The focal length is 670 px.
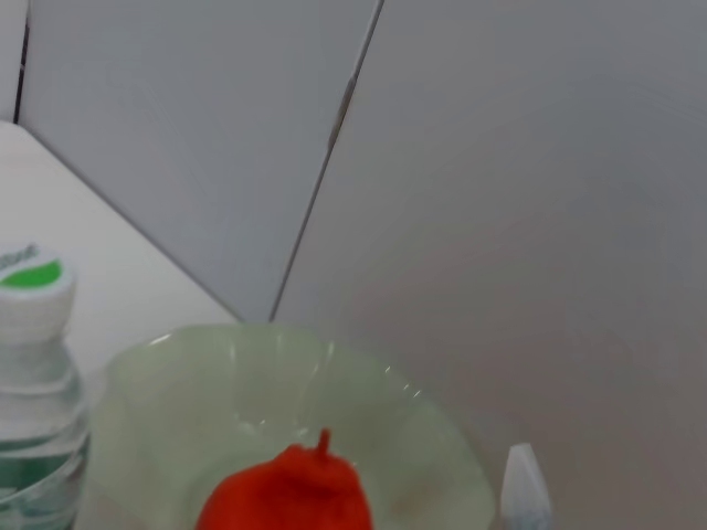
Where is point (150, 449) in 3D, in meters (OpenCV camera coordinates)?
(-0.114, 0.100, 0.366)

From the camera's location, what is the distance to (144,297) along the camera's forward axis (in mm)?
511

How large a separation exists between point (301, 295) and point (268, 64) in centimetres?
16.0

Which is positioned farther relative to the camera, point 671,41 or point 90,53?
point 90,53

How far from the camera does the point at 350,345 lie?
0.451 metres

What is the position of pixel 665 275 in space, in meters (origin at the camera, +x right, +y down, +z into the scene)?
(0.142, 0.004, 0.315)

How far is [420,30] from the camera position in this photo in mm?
376

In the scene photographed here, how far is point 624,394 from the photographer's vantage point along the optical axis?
0.338 m

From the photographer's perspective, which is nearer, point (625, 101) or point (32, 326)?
point (32, 326)

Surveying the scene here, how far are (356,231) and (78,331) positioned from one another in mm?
199

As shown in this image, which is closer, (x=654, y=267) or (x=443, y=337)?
(x=654, y=267)

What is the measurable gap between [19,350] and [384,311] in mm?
260

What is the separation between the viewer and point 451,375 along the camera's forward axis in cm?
40.4

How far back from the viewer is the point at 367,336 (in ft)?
1.449

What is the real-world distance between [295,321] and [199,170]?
146 mm

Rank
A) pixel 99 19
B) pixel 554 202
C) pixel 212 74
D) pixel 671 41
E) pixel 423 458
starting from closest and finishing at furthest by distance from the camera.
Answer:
pixel 671 41
pixel 554 202
pixel 423 458
pixel 212 74
pixel 99 19

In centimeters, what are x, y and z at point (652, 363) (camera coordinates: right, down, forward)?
(14.1, 4.7, 32.6)

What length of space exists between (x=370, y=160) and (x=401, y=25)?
3.14 inches

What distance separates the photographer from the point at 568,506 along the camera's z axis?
14.50 inches

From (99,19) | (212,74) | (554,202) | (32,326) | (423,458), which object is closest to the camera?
(32,326)

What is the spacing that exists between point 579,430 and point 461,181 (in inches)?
5.84

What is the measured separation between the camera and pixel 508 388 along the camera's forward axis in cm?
38.0

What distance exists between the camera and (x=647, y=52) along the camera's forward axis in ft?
0.995
